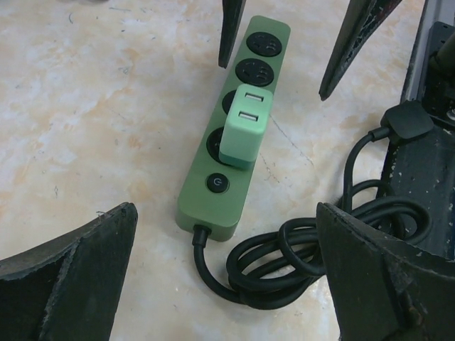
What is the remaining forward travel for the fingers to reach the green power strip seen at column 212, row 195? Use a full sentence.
Looking down the gripper's axis, the fingertips are behind the green power strip seen at column 212, row 195 by 4.5 cm.
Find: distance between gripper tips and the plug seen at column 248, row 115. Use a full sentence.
Distance from the claw tips to the plug seen at column 248, row 115 is estimated at 7.4 cm.
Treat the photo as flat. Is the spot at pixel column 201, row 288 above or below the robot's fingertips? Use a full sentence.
The spot at pixel column 201, row 288 appears below the robot's fingertips in the photo.
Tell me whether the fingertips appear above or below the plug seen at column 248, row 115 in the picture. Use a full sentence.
The fingertips appear below the plug seen at column 248, row 115 in the picture.
